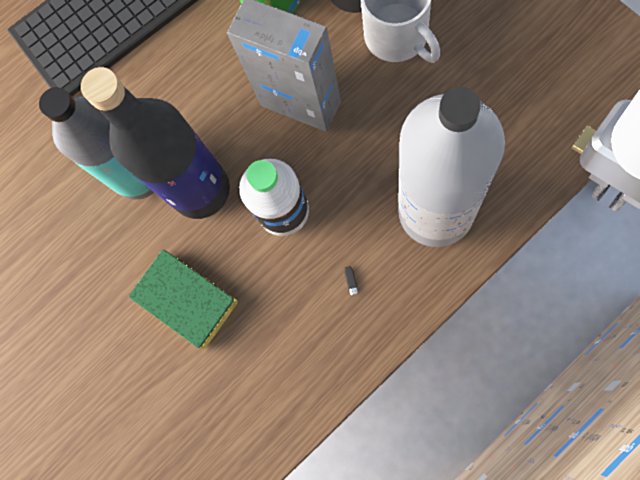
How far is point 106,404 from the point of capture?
82.1 centimetres

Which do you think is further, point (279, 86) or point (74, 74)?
point (74, 74)

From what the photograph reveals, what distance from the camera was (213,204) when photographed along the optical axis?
0.829 m

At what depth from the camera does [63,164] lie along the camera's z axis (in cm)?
89.0

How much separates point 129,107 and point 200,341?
0.988 feet

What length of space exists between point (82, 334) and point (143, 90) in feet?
1.025

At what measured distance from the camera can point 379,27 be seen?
80.0 centimetres

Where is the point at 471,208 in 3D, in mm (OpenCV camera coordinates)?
(144, -30, 674)

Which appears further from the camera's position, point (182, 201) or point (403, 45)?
point (403, 45)

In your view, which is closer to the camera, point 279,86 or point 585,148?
point 585,148

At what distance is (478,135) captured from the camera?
0.555m

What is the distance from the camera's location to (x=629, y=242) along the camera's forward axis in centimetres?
156.9

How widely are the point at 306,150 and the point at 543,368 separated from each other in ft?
3.024

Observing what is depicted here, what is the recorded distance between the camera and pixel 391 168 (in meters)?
0.845

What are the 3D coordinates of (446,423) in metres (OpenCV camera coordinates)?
(0.272, 0.395, 1.530)

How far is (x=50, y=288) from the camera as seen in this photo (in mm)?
857

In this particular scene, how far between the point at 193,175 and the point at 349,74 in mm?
259

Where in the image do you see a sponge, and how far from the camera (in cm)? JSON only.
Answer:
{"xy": [183, 299], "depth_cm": 81.0}
